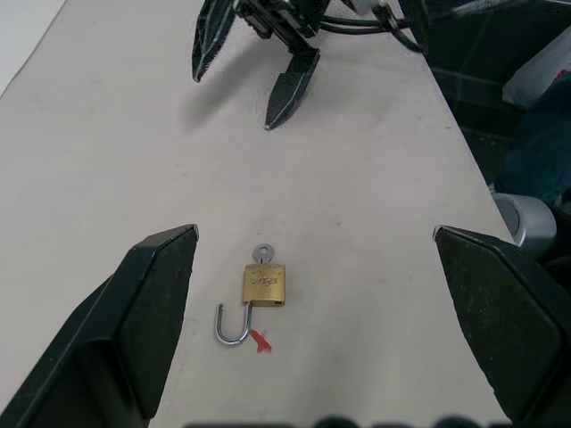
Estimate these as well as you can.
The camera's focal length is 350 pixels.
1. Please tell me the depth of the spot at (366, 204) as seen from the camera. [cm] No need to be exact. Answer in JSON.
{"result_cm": 23}
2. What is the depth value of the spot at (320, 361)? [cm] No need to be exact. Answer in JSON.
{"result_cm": 18}
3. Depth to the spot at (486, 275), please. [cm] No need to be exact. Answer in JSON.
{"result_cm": 8}
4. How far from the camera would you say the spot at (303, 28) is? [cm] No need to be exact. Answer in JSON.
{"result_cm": 27}
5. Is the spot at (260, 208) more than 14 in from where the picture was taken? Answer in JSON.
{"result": false}
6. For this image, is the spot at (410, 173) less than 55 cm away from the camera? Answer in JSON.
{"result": true}
